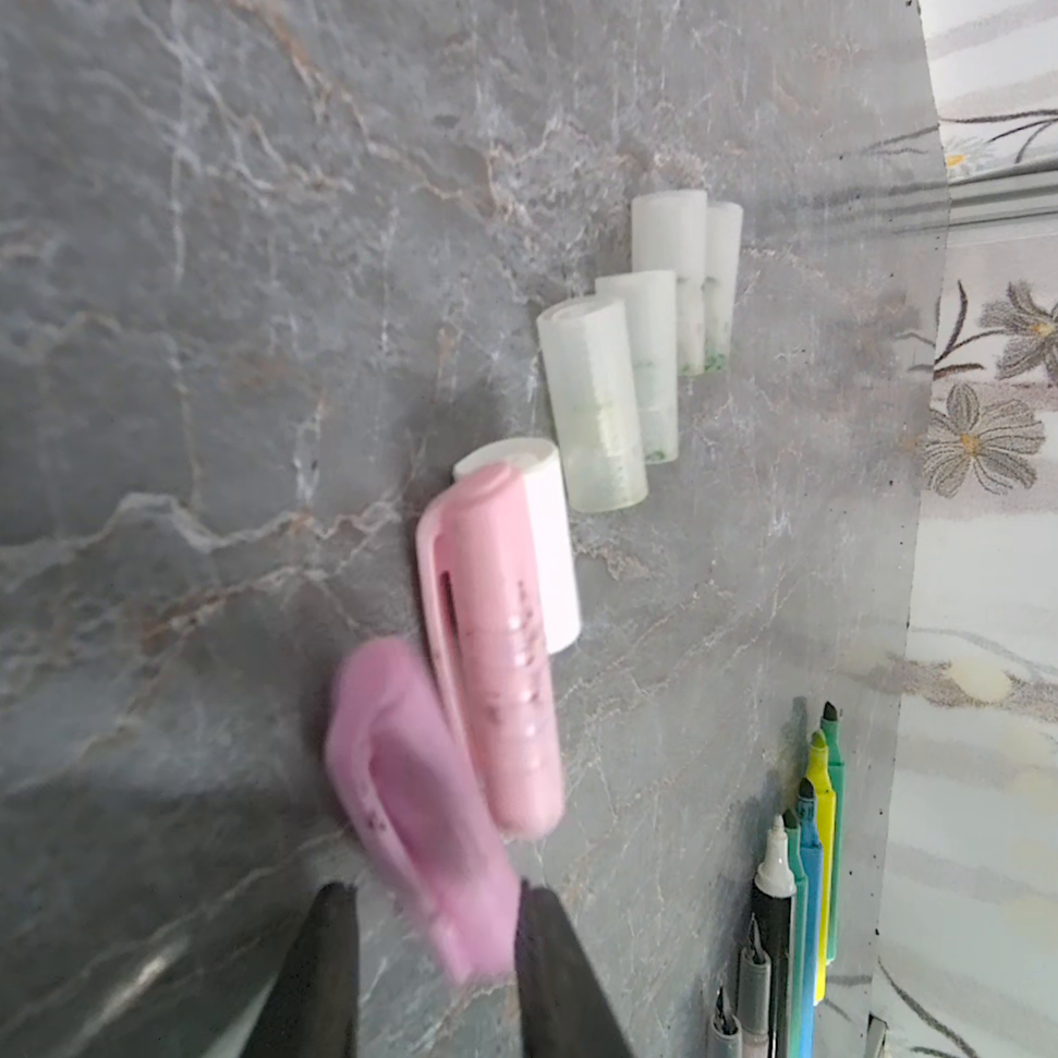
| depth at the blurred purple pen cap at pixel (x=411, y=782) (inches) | 4.2 |
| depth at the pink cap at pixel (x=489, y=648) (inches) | 4.3 |
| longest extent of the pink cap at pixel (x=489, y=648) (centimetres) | 5.6 |
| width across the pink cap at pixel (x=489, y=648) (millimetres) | 18 |
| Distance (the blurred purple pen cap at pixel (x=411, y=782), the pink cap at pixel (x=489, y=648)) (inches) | 0.8 |
